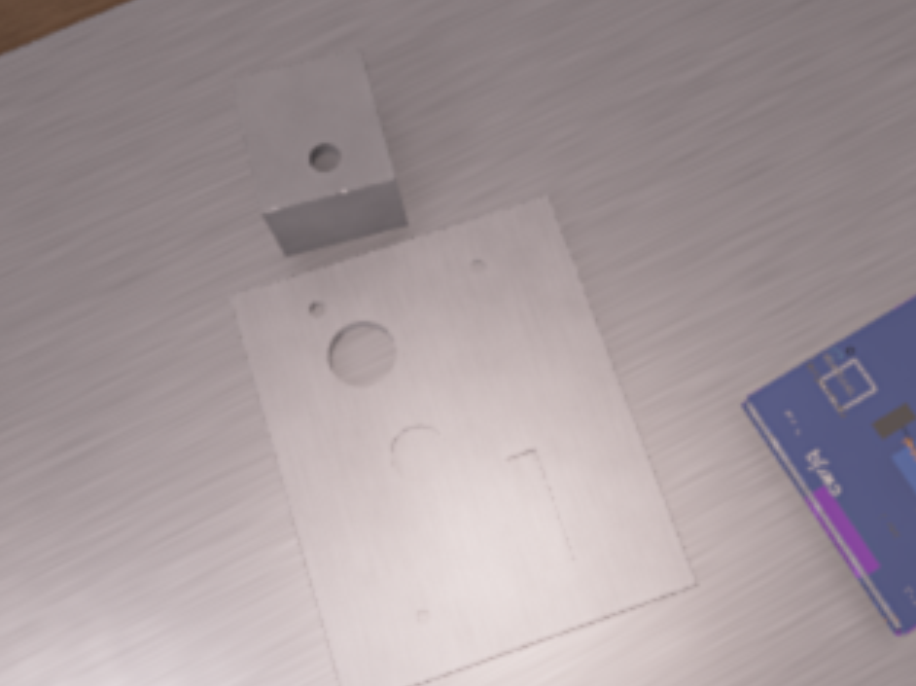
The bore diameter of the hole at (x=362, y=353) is 3.1 cm.
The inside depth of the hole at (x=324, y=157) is 0.9 cm.
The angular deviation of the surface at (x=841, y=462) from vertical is 90 degrees.
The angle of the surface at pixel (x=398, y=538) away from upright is 90 degrees.
